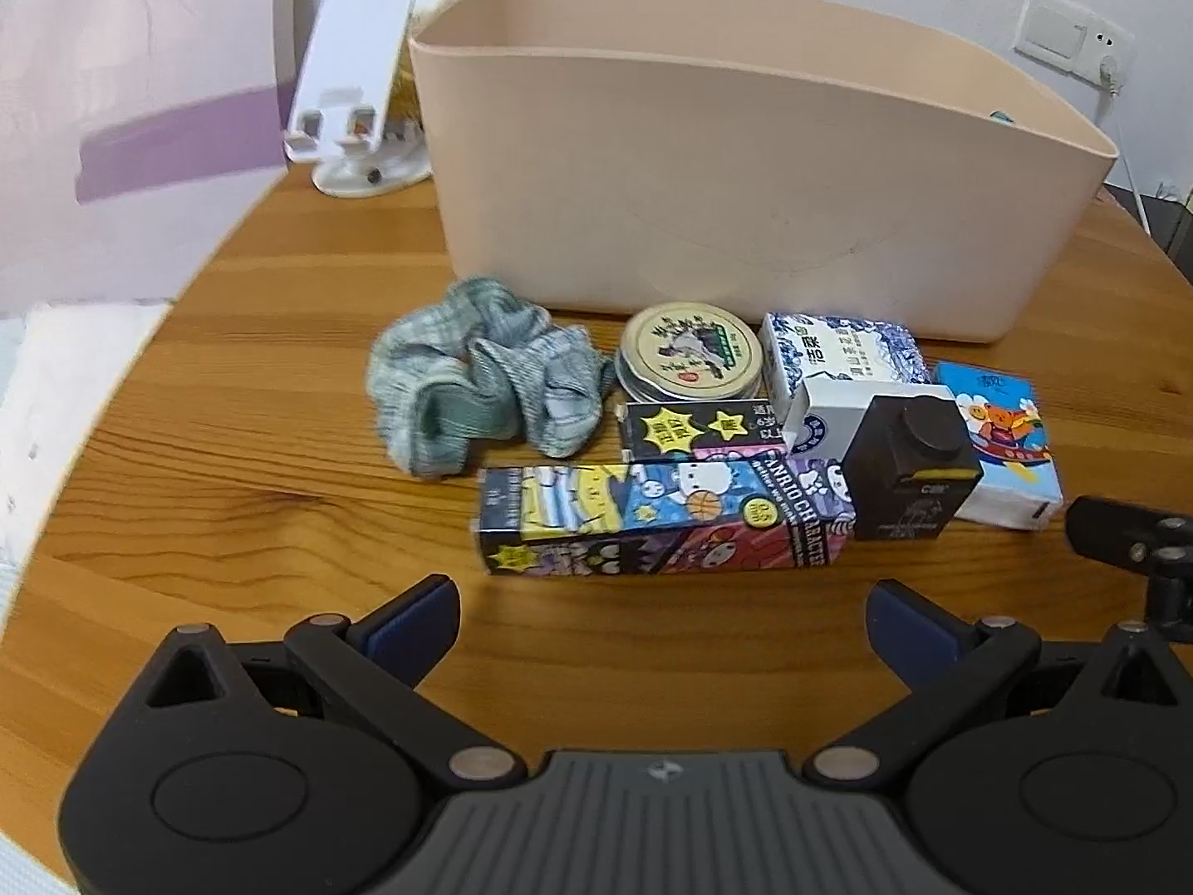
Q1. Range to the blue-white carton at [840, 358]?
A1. It's about 22.4 cm away.

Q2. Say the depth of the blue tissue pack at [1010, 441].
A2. The camera is 20.7 cm from the blue tissue pack at [1010, 441].

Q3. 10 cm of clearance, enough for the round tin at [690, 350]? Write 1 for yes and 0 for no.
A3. 1

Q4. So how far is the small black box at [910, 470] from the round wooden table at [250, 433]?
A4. I'd say 23.6 cm.

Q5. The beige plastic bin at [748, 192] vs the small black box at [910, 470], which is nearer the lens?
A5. The small black box is in front.

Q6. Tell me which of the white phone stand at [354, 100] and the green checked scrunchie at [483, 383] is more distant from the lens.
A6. The white phone stand.

